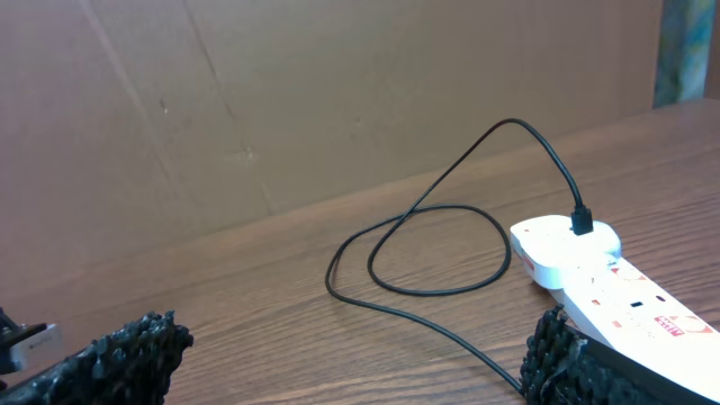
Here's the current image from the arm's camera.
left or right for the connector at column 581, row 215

It's right for the connector at column 581, row 215.

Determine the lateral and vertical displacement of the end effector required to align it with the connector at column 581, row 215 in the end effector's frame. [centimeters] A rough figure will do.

You'd move 18 centimeters to the right and 6 centimeters down.

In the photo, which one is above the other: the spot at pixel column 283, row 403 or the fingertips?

In the photo, the fingertips are above the spot at pixel column 283, row 403.

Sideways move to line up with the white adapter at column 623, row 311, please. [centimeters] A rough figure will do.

It's 19 centimeters to the right.

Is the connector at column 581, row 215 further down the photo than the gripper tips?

No.

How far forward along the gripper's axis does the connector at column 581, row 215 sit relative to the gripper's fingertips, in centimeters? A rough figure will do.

The connector at column 581, row 215: 19 centimeters.

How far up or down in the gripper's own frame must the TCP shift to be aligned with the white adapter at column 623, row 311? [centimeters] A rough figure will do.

Go 10 centimeters down.

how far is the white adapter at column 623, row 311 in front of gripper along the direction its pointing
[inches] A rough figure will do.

5 inches ahead.

